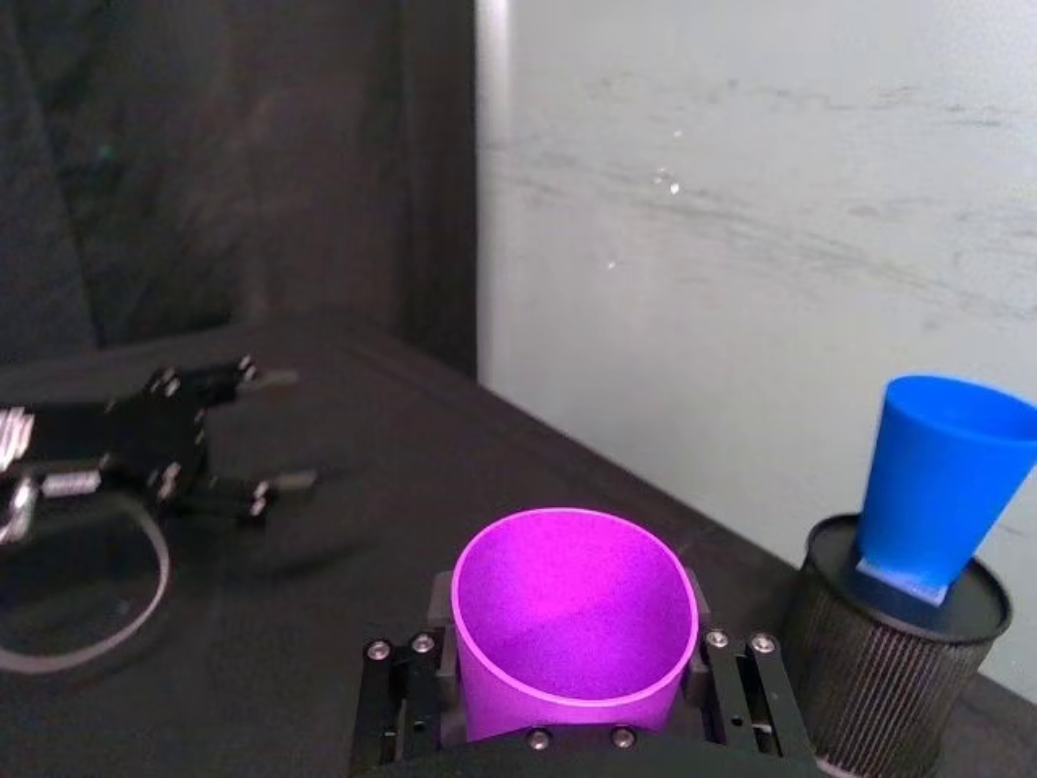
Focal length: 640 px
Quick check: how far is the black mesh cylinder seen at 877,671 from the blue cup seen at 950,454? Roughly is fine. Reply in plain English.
From the black mesh cylinder seen at 877,671 to the blue cup seen at 950,454 it is 98 millimeters.
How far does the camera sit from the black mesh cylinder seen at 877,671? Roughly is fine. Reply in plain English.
The camera sees the black mesh cylinder seen at 877,671 at a depth of 269 millimeters.
